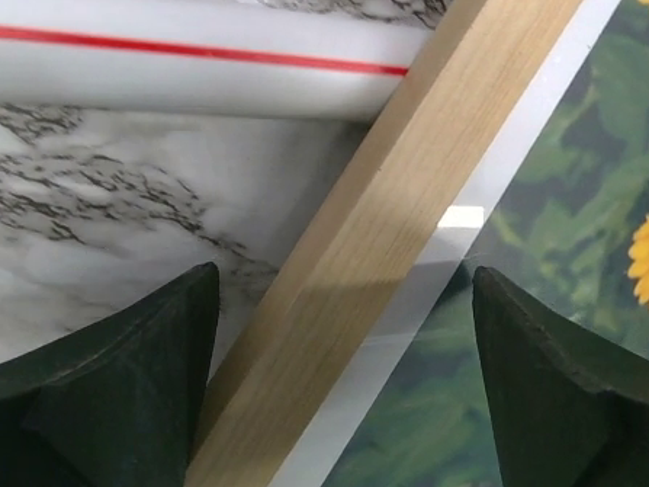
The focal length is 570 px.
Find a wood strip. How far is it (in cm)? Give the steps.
Pixel: (445, 114)
Edges: (354, 154), (443, 212)
Size in the image = √((443 - 354)² + (212 - 154)²) = 106 px
Real size ≈ 2.4 cm
Distance = focal length · real size / size in the image = 570 · 2.4 / 106 = 12.9 cm
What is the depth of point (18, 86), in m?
0.110
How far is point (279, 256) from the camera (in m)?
0.160
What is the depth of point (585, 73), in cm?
16.3
